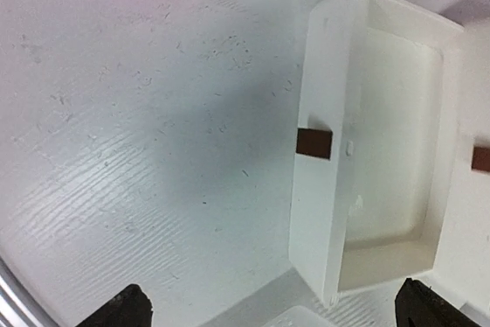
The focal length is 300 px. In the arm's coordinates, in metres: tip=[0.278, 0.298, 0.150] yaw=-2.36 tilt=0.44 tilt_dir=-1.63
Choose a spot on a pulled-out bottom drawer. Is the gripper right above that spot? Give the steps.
Pulled-out bottom drawer: at (384, 134)
Going straight down, the gripper lands at: (209, 183)
Gap right in the picture: about 0.173 m
Gap up in the picture: about 0.035 m
Picture right, in the arm's axes = (cos(yaw), sin(yaw)) = (cos(-2.36), sin(-2.36)) = (-0.710, -0.704)
Picture up, in the arm's axes = (-sin(yaw), cos(yaw)) = (0.704, -0.710)
Move = gap right * picture right + gap up * picture up = 0.173 * (-0.710, -0.704) + 0.035 * (0.704, -0.710) = (-0.098, -0.147) m
Goal = tip + move = (0.278, 0.298) + (-0.098, -0.147) = (0.180, 0.151) m
Distance to move = sqrt((-0.098)^2 + (-0.147)^2) = 0.177 m
Lined up (within 0.02 m)? 0.177 >= 0.02, so no
